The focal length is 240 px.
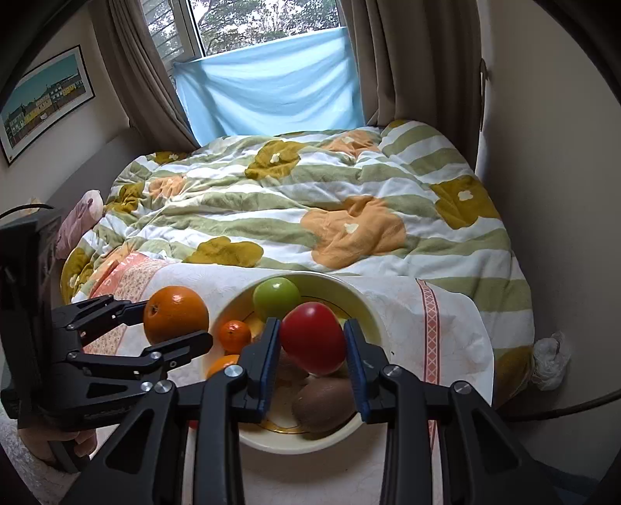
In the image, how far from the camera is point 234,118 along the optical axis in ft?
4.112

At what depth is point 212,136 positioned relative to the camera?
136.7 cm

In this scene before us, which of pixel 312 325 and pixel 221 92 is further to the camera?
pixel 221 92

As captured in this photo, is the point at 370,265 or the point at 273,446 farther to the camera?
the point at 370,265

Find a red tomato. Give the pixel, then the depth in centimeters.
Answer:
(313,336), 10.4 centimeters

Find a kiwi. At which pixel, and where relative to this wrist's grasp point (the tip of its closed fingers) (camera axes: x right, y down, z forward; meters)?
(324, 404), offset (0.010, 0.080, 0.046)

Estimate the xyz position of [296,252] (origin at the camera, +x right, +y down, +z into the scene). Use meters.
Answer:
(-0.037, -0.033, 0.593)

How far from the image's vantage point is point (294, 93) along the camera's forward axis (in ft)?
3.612

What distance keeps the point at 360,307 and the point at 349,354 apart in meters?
0.151

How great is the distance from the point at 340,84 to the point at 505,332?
52.02 inches

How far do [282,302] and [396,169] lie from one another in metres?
0.619

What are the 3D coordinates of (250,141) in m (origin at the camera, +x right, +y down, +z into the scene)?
(-0.279, -0.575, 0.975)

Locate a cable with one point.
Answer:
[563,411]

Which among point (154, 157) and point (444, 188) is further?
point (154, 157)

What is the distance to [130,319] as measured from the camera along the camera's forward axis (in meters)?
0.154

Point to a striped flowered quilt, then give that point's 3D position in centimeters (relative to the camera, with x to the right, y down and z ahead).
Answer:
(311,202), at (0.0, -19.2, 70.5)

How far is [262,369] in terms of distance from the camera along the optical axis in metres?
0.080

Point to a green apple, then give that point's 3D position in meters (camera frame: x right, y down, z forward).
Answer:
[276,297], at (-0.035, 0.032, 0.241)

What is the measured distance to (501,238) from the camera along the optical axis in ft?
1.408

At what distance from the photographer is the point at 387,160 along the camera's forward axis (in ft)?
2.483

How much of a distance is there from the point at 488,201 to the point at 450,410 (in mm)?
719

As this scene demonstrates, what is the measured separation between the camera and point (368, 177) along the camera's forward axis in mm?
682

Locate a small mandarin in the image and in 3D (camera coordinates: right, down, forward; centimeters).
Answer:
[235,334], at (-8.1, 7.4, 24.0)
